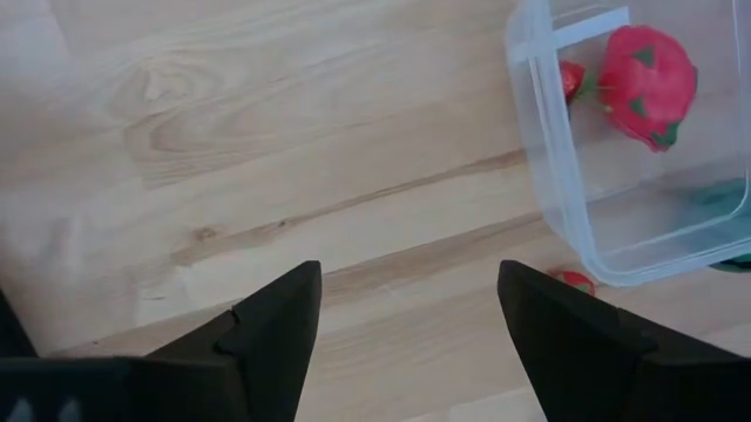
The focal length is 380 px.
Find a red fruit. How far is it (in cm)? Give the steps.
Position in the image: (648, 83)
Edge pixels: (602, 68), (690, 106)
Size in the image = sqrt((690 - 602)^2 + (106 - 68)^2) = 96 px
Actual size: about 5.3 cm
Distance from the camera = focal length * actual size / size in the image = 380 * 5.3 / 96 = 21.0 cm
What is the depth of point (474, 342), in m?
0.30
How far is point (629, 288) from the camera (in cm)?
29.2
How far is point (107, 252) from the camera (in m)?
0.27
